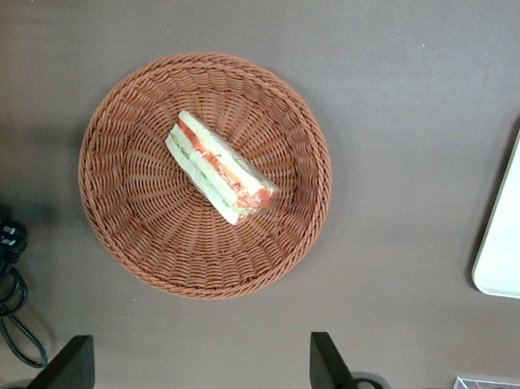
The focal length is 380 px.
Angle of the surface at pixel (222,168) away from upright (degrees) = 49
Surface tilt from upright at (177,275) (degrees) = 32
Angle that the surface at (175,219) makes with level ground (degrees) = 2
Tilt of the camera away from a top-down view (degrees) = 15
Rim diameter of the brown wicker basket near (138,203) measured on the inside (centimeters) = 27
